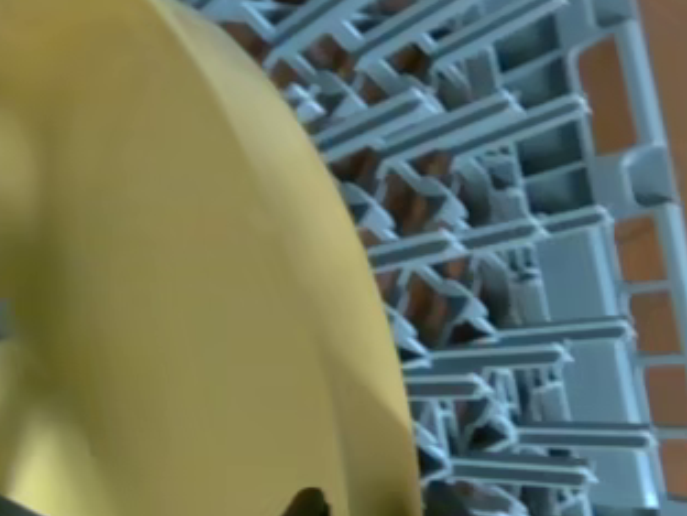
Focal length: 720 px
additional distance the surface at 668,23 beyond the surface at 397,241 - 21.2 centimetres
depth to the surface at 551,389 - 37.0 centimetres
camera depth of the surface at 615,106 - 38.2 centimetres
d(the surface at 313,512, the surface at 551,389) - 31.1 centimetres
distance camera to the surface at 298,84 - 33.6 centimetres
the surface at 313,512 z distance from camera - 8.3 centimetres
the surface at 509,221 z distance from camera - 35.3 centimetres
